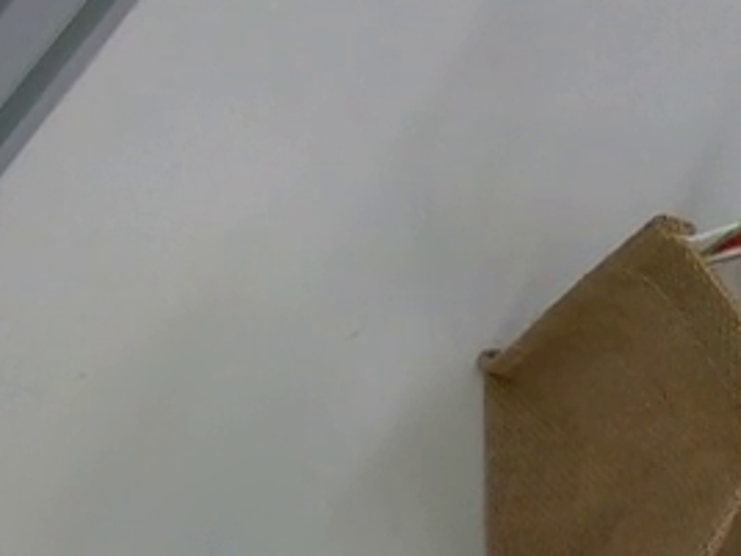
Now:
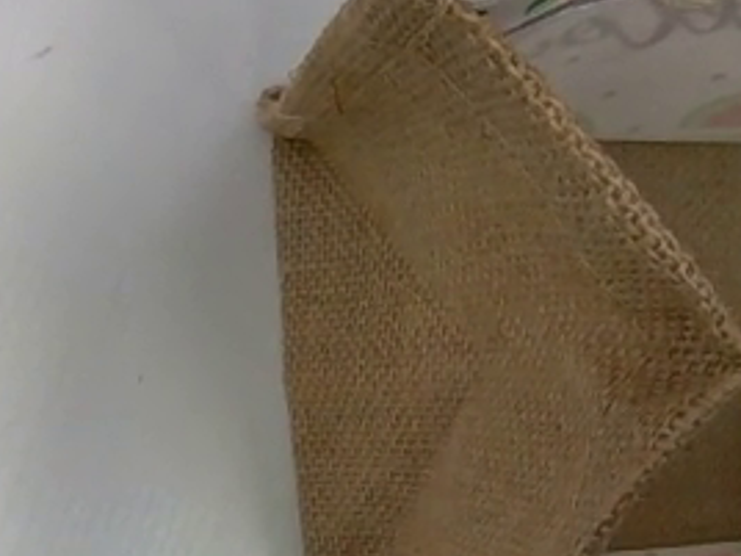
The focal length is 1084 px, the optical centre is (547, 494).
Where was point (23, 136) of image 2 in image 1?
[336, 370]
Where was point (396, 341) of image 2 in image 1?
[572, 489]
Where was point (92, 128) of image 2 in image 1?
[376, 368]
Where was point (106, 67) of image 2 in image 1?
[388, 335]
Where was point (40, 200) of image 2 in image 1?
[341, 407]
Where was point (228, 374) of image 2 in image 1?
[447, 523]
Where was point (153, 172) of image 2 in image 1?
[410, 396]
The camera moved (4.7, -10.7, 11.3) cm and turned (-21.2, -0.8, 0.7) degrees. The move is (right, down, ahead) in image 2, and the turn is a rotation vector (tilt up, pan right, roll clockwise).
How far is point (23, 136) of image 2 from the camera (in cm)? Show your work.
In image 1: (336, 370)
Lens distortion: small
Without the rotation = (336, 370) rotated by (21.2, 0.8, -0.7) degrees = (323, -72)
Parallax in x = 323 - 23 = 300 px
Pixels from centre = 323 - 547 = -224 px
Depth = (focal length * move right - pixels from centre * move ahead) / parallax = (1084 * 4.7 - (-224) * 11.3) / 300 = (5094.8 - (-2531.2)) / 300 = 7626 / 300 = 25.4 cm
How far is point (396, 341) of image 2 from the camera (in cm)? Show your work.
In image 1: (572, 489)
Lens distortion: small
Without the rotation = (572, 489) rotated by (21.2, 0.8, -0.7) degrees = (587, 67)
Parallax in y = 67 - 341 = -274 px
Pixels from centre = 67 - 494 = -427 px
Depth = (focal length * move down - pixels from centre * move ahead) / parallax = (1084 * (-10.7) - (-427) * 11.3) / (-274) = (-11598.8 - (-4825.1)) / (-274) = -6773.7 / (-274) = 24.7 cm
